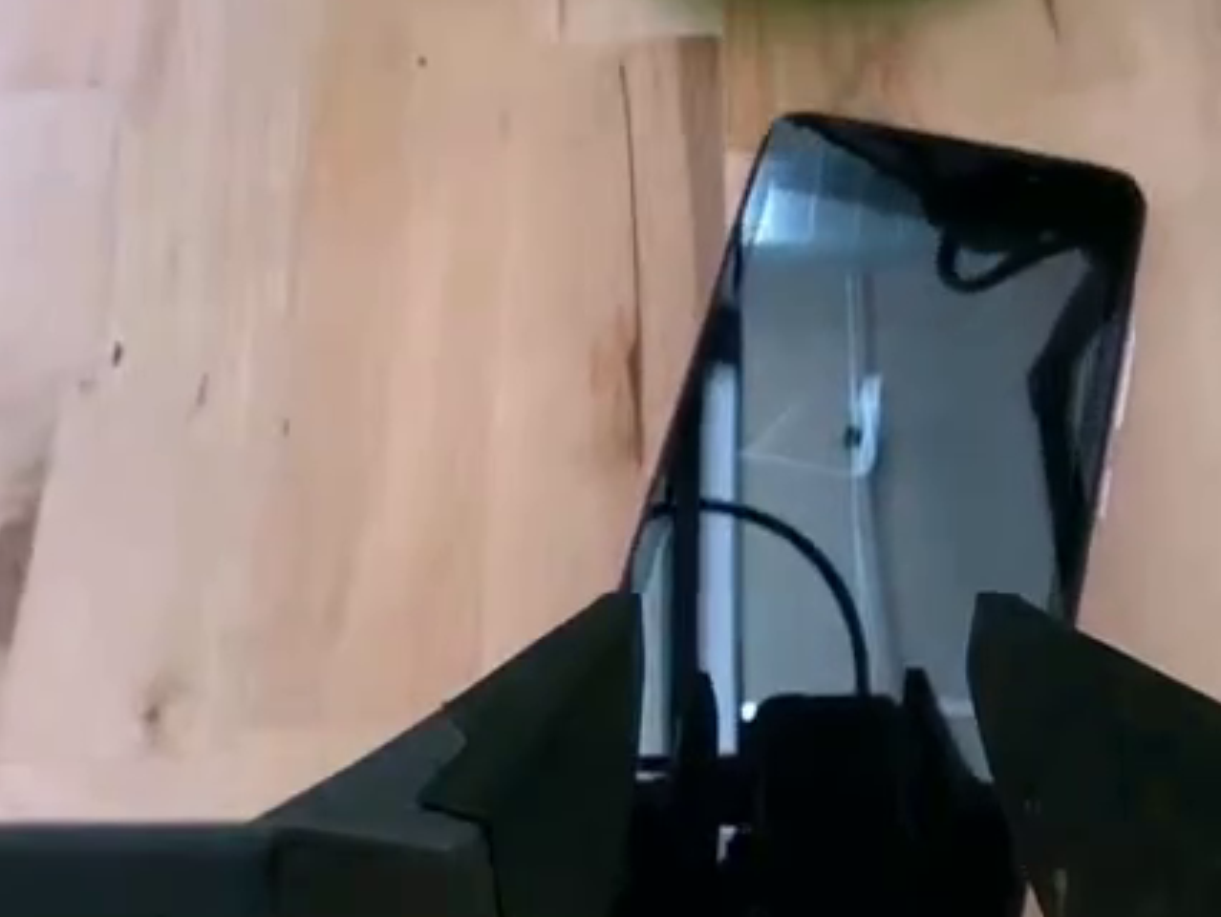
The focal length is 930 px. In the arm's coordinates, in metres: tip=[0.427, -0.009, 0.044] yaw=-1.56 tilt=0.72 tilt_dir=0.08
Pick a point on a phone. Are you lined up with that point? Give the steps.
Phone: at (884, 479)
Going straight down, the gripper lands at: (809, 692)
Offset right in the image ≈ 0.014 m
Offset up in the image ≈ 0.036 m
Image right, in the arm's axes = (cos(yaw), sin(yaw)) = (cos(-1.56), sin(-1.56)) = (0.011, -1.000)
Image up, in the arm's axes = (-sin(yaw), cos(yaw)) = (1.000, 0.011)
Move = offset right · image right + offset up · image up = 0.014 · (0.011, -1.000) + 0.036 · (1.000, 0.011) = (0.036, -0.014) m
Goal = tip + move = (0.427, -0.009) + (0.036, -0.014) = (0.463, -0.023) m
Length of the move = √(0.036² + (-0.014)²) = 0.039 m
Lined up (within 0.02 m)? 0.039 ≥ 0.02, so no
